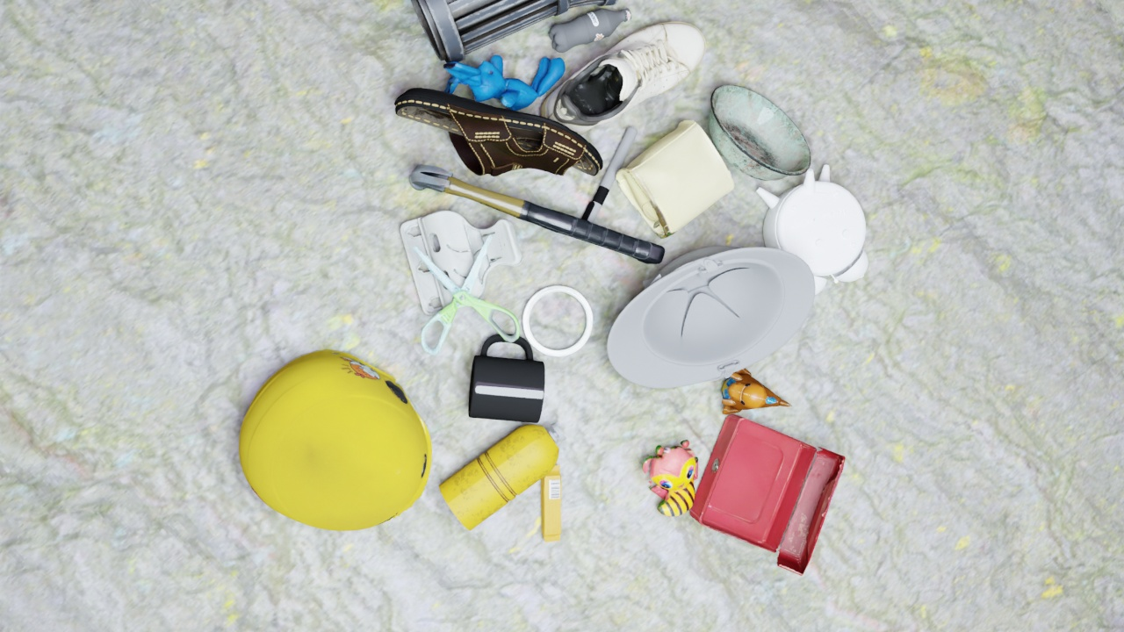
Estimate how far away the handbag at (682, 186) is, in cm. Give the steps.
Endpoints: (636, 209), (715, 148)
Actual span ≈ 13.0 cm
Span in the image = √((715 - 636)² + (209 - 148)²) = 100 px
Focal length ≈ 810 px
Distance from the camera = focal length · actual span / span in the image = 810 · 13.0 / 100 = 105.3 cm
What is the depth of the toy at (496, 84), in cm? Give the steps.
Endpoints: (444, 68), (563, 73)
Actual span ≈ 14.9 cm
Span in the image = √((563 - 444)² + (73 - 68)²) = 119 px
Distance from the camera = focal length · actual span / span in the image = 810 · 14.9 / 119 = 101.4 cm
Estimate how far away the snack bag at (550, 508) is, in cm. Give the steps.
Endpoints: (555, 465), (555, 541)
Actual span ≈ 10.0 cm
Span in the image = 541 - 465 = 76 px
Distance from the camera = focal length · actual span / span in the image = 810 · 10.0 / 76 = 106.6 cm
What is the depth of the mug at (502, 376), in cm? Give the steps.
Endpoints: (498, 334), (498, 419)
Actual span ≈ 10.8 cm
Span in the image = 419 - 334 = 85 px
Distance from the camera = focal length · actual span / span in the image = 810 · 10.8 / 85 = 102.9 cm
